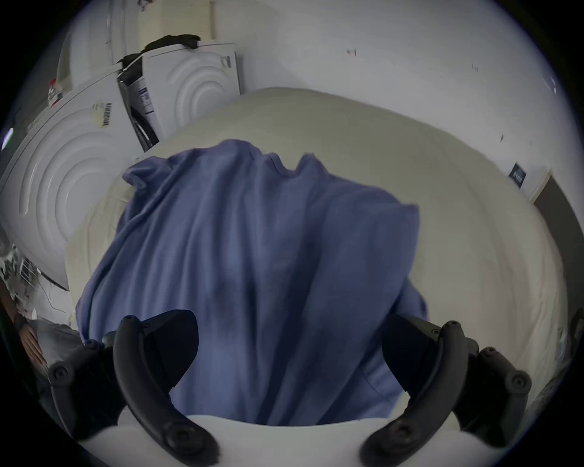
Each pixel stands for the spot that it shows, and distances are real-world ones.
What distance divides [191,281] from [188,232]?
0.066 meters

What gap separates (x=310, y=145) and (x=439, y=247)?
0.267 m

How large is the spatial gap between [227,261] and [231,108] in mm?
581

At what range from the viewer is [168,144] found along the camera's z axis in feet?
1.103

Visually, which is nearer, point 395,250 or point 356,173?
point 395,250

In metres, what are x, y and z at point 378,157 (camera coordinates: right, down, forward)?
(0.163, -0.146, 0.281)

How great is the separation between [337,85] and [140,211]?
985mm

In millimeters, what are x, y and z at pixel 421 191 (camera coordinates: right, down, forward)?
(213, -70, 228)

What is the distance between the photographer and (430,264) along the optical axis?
15.5 centimetres

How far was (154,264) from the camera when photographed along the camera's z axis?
15.7 cm

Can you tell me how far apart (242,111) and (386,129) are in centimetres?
43.8

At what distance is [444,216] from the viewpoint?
19.9cm

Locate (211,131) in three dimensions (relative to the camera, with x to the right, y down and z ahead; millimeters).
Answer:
(-203, -260, 354)

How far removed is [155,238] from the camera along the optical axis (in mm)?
189

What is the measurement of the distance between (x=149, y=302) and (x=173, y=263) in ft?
0.178

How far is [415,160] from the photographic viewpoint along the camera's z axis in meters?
0.292

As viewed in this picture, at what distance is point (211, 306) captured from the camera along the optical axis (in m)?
0.145

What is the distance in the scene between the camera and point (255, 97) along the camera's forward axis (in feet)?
1.865

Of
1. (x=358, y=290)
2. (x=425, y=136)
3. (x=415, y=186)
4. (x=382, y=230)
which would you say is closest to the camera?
(x=358, y=290)

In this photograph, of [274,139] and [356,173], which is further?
[274,139]

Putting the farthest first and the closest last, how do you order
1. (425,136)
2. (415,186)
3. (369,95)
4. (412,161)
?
1. (369,95)
2. (425,136)
3. (412,161)
4. (415,186)

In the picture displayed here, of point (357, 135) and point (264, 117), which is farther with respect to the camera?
point (264, 117)

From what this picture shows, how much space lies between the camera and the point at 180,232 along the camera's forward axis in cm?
19.3
